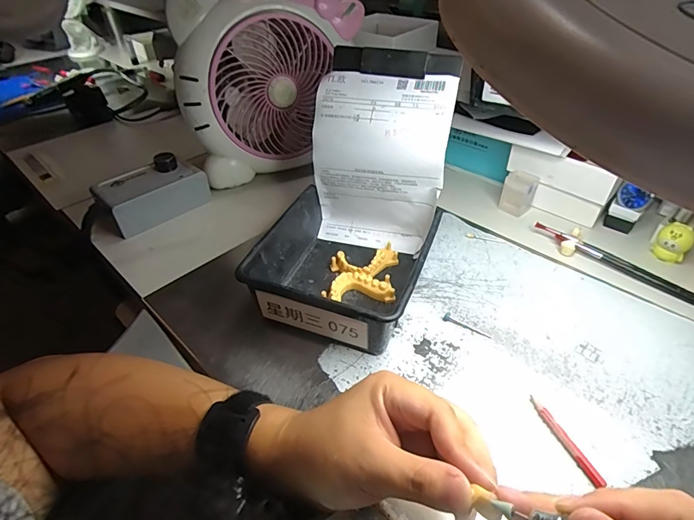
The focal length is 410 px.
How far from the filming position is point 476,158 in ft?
2.118

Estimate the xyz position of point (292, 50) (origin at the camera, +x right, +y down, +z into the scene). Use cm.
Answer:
(-7.6, -29.2, 57.4)

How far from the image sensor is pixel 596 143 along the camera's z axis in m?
0.148

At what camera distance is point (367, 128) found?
0.441 meters

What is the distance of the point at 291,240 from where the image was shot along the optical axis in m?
0.467

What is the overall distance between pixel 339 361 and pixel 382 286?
0.095 metres

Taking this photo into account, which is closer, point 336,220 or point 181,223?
point 336,220

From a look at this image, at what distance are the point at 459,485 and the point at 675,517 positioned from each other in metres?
0.085

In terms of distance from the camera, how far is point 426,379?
14.59 inches

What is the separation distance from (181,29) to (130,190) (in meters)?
0.214

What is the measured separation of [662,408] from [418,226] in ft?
0.924

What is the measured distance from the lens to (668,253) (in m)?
0.478

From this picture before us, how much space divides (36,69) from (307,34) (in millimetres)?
868

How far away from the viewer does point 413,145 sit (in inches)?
16.79

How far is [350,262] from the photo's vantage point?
19.34 inches

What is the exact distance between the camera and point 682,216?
488 mm

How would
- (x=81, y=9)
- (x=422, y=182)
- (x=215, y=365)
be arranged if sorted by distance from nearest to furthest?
(x=215, y=365) < (x=422, y=182) < (x=81, y=9)

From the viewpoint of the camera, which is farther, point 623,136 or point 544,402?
point 544,402

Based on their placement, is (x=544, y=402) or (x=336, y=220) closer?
(x=544, y=402)

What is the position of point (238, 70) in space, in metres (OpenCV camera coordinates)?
(-0.146, -0.255, 0.555)

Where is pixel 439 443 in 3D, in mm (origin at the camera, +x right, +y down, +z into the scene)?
(50, 99, 223)

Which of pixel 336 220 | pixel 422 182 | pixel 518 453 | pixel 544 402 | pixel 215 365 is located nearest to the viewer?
pixel 518 453

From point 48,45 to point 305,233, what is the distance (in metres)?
1.298
